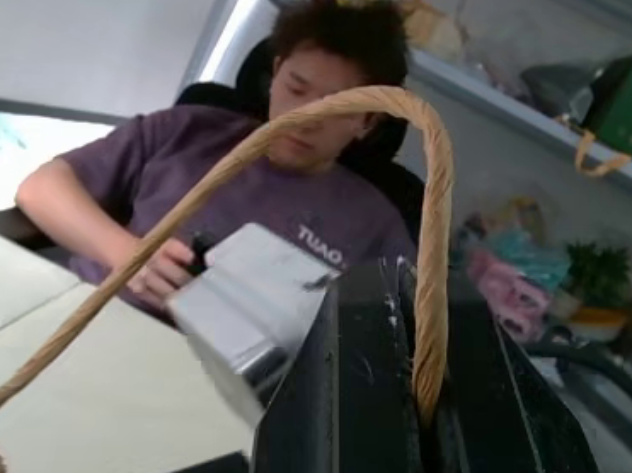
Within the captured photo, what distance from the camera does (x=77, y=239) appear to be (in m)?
0.930

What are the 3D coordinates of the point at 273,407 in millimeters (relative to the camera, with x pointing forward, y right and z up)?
(69, -4, -18)

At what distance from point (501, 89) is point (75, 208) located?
3.160 ft

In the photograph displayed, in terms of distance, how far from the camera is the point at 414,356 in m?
0.069

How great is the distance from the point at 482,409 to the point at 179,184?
94.0 centimetres

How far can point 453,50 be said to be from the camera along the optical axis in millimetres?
1411

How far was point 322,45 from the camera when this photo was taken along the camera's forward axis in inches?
37.18

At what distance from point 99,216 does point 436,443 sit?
0.939 m

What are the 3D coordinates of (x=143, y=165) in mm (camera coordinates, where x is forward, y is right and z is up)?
(1010, -258, 107)

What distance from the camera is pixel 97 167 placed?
0.992m

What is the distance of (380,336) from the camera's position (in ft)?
0.235

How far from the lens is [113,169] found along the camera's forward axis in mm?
995

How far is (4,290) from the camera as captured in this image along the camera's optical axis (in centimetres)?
55.8

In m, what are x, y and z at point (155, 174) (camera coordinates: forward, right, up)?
(0.991, -0.235, 0.092)

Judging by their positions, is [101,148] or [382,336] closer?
[382,336]

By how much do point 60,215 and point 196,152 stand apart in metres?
0.215

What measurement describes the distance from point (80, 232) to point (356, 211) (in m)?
0.397

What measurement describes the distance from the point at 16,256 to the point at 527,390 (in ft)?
2.081

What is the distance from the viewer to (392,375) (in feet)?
0.217
